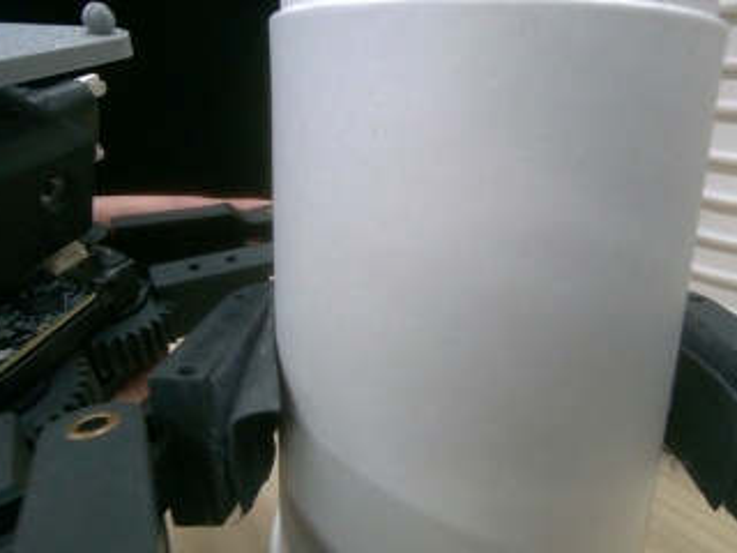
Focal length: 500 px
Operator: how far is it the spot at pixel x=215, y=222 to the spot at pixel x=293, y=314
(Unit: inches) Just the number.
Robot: 3.6
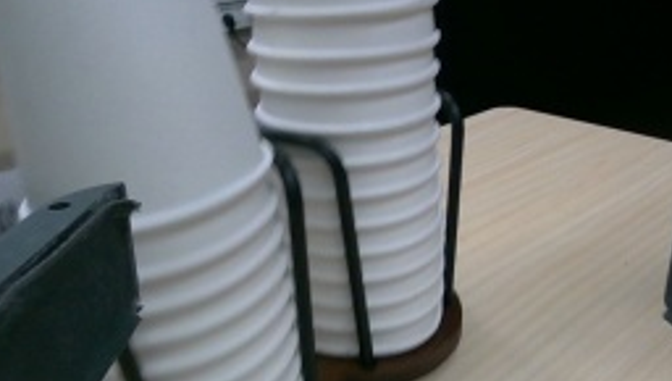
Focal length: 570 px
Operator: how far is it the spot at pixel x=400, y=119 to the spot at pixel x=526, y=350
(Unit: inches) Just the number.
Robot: 5.7
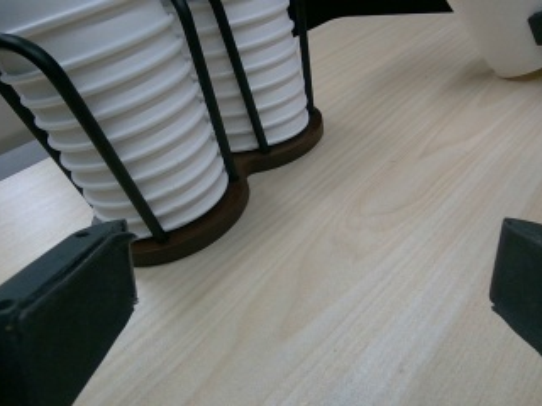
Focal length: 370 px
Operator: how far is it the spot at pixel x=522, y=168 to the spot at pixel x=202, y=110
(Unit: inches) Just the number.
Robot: 7.6
